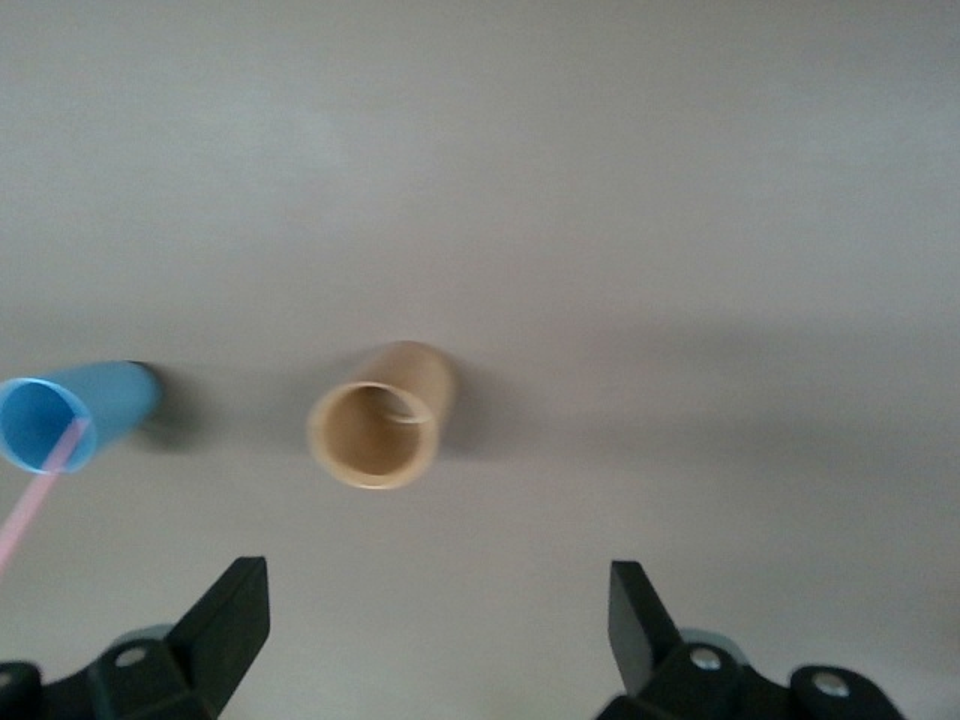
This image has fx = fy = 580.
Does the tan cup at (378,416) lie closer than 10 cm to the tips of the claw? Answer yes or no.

no

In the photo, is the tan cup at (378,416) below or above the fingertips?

above

